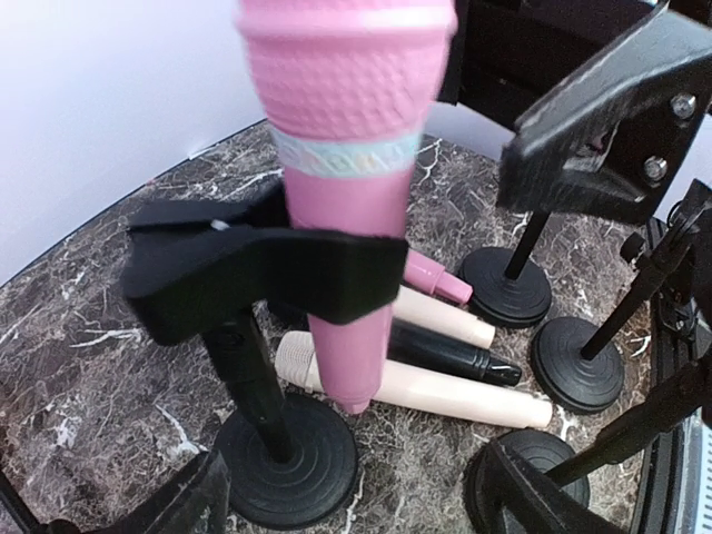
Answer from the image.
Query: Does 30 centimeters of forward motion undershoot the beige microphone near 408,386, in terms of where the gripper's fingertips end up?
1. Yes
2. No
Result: 2.
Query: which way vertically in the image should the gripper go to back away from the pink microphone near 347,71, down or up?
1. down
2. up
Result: 1.
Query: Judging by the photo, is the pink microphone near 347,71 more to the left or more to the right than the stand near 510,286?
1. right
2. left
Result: 2.
